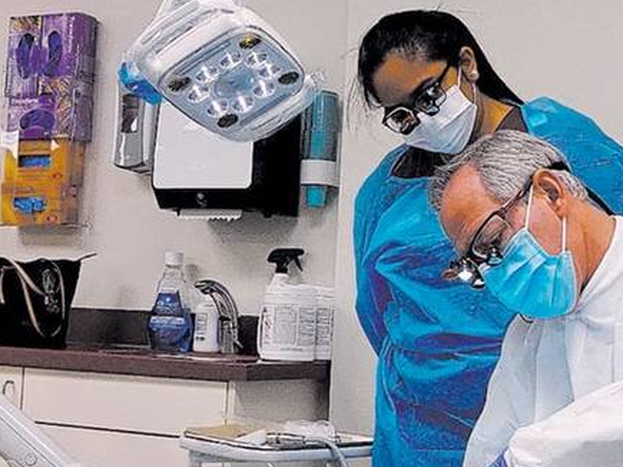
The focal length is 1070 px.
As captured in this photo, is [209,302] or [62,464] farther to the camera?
[209,302]

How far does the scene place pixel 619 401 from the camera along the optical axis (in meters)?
1.20

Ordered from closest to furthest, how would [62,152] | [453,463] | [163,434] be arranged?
[453,463] → [163,434] → [62,152]

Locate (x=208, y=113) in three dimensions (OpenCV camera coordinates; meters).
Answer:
(-0.12, -0.14, 1.32)

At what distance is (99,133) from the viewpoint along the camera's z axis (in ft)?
10.6

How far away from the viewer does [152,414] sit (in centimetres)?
247

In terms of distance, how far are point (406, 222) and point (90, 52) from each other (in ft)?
4.66

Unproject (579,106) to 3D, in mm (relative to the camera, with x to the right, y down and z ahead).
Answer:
(583, -277, 2305)

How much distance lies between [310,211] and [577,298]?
4.47 ft

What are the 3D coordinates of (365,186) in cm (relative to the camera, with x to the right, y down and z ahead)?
(13, -10, 245)

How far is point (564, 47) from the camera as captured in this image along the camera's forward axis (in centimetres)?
234

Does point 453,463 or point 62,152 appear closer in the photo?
point 453,463

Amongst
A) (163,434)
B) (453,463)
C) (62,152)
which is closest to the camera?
(453,463)

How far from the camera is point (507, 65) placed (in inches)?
94.1

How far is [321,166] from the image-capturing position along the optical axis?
2.74m

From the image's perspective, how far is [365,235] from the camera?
239 centimetres

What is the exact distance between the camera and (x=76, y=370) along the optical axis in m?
2.58

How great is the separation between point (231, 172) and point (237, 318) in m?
0.39

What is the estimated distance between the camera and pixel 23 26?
3.29 metres

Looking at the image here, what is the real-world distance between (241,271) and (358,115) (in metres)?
0.61

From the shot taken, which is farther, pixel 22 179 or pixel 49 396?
pixel 22 179

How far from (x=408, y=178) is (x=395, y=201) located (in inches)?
2.2

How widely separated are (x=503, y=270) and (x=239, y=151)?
133 cm
